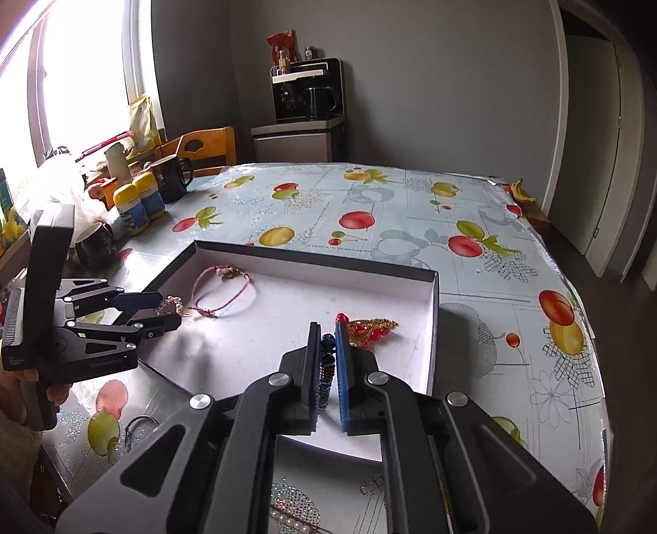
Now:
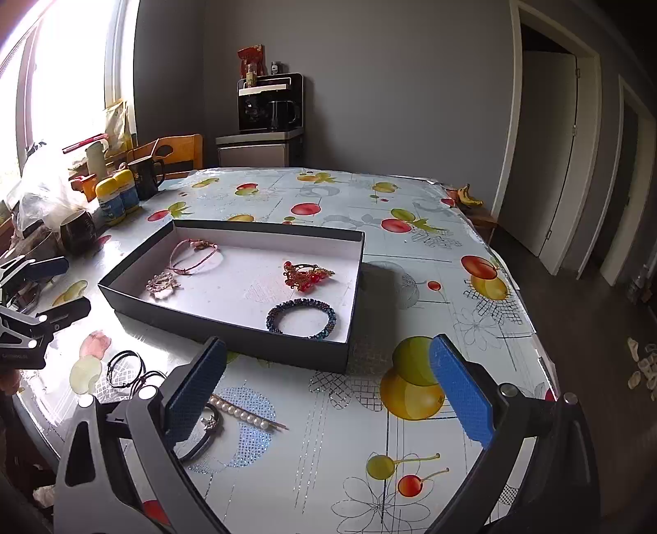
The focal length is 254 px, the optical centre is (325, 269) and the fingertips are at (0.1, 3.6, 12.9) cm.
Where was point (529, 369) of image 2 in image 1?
[592, 445]
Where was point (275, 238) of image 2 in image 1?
[323, 271]
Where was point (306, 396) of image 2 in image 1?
[358, 500]
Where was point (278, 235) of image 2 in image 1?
[327, 269]
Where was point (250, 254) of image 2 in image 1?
[290, 289]
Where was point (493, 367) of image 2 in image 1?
[560, 450]
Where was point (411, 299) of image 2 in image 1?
[488, 362]
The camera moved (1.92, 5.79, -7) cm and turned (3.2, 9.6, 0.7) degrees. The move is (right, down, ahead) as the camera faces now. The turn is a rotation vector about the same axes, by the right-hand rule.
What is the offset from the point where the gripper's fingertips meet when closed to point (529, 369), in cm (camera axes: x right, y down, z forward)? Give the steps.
In image 1: (592, 445)
Lens distortion: too large to triangulate
Estimated depth ≈ 17.5 cm
Right of the camera ≈ 20.3 cm
Down from the camera ≈ 9.9 cm
From the fingertips = (right, down, depth) − fingertips = (20.3, 9.9, 17.5) − (0.1, 3.6, 12.9) = (20.2, 6.3, 4.6) cm
Between the fingers? no
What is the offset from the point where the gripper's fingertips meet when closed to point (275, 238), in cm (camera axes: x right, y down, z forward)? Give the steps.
In image 1: (323, 271)
Lens distortion: small
Corrected for the turn = (323, 271) rotated by (-3.2, -9.6, -0.7) degrees = (280, 286)
Shift in y = 286 − 238 = 48 px
Pixels from centre = 286 − 269 = 17 px
Depth = (focal length × move down − pixels from centre × move ahead) / shift = (254 × 5.79 − 17 × (-7)) / 48 = (1470.66 − (-119)) / 48 = 1589.66 / 48 = 33.1 cm
Right of the camera ≈ -6.7 cm
Down from the camera ≈ -4.2 cm
From the fingertips = (right, down, depth) − fingertips = (-6.7, -4.2, 33.1) − (0.1, 3.6, 12.9) = (-6.8, -7.8, 20.2) cm
Between the fingers? no
